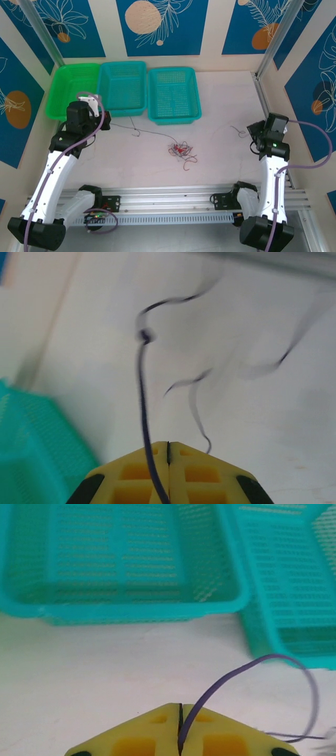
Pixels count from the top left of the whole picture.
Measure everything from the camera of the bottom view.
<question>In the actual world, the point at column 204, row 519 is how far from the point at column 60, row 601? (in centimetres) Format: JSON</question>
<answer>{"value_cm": 22.2}</answer>
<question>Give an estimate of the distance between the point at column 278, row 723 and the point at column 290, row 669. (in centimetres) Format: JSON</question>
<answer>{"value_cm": 7.9}</answer>
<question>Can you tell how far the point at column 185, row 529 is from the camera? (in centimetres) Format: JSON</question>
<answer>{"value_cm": 43.5}</answer>
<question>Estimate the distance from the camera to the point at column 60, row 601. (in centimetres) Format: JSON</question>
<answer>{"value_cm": 36.9}</answer>
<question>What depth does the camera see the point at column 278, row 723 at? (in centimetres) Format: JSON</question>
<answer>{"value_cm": 37.3}</answer>
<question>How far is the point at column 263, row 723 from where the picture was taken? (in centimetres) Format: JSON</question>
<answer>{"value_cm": 36.8}</answer>
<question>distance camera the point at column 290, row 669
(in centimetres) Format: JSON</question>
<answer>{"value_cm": 40.8}</answer>
